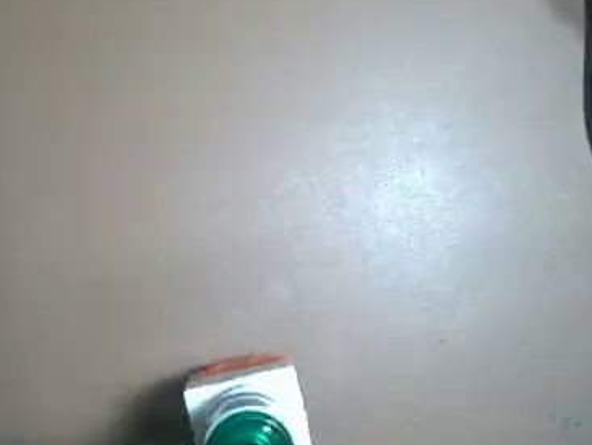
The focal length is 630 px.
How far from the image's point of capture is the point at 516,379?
0.825ft

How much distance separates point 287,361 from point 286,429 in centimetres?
4.6

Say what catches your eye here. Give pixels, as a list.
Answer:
- green button [250, 436]

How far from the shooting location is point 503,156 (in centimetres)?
25.3

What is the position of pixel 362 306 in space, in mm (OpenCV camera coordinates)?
(25, 33, 246)

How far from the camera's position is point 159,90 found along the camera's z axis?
24.1cm

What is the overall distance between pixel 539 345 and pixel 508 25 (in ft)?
0.406

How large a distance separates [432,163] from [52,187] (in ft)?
0.480

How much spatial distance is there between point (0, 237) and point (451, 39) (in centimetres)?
18.9

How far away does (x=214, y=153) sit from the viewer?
0.242 metres

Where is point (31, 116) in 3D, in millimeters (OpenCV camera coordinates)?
(-101, -41, 236)

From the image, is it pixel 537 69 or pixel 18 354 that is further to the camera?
pixel 537 69

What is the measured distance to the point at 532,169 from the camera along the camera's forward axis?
9.98 inches

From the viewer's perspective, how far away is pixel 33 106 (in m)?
0.236

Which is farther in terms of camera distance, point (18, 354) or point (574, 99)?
point (574, 99)

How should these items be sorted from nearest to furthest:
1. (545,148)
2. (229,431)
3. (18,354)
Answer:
(229,431) → (18,354) → (545,148)

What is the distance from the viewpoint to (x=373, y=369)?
0.246 m

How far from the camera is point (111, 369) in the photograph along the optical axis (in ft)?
0.775
